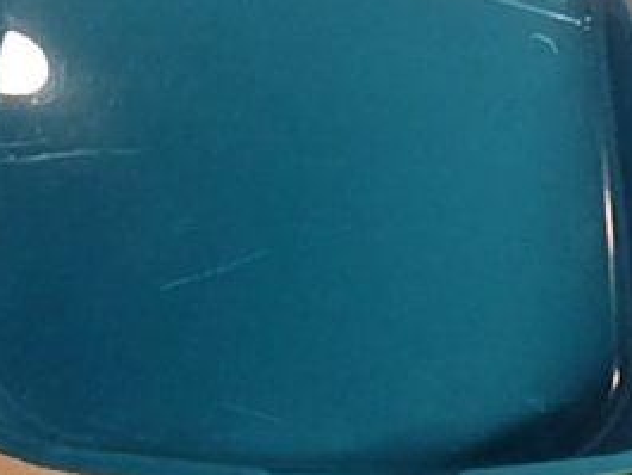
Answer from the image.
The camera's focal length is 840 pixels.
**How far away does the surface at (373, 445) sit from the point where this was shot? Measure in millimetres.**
110 millimetres

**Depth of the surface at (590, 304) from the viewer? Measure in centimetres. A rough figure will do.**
13 centimetres

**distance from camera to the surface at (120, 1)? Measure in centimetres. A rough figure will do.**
13 centimetres

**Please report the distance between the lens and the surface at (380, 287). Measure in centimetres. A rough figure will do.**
12 centimetres

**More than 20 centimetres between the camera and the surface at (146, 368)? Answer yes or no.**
no

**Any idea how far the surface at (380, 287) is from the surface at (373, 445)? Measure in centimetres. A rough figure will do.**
2 centimetres

